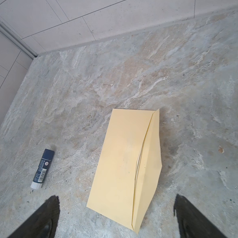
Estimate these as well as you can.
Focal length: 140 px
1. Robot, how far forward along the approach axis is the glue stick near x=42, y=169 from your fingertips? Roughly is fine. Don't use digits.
Nine inches
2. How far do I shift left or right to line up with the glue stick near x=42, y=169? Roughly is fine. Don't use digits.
Left by eight inches
